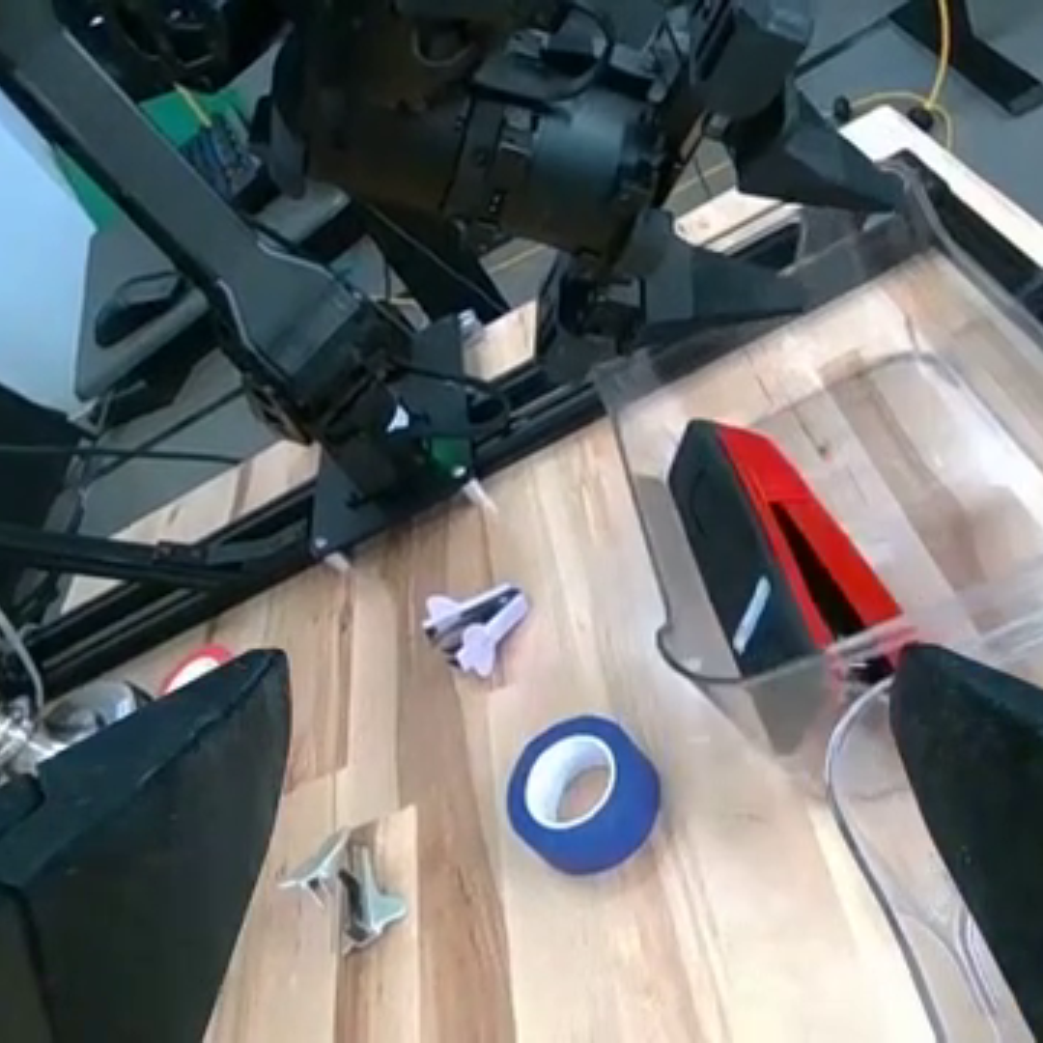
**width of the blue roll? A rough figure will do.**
roughly 6 cm

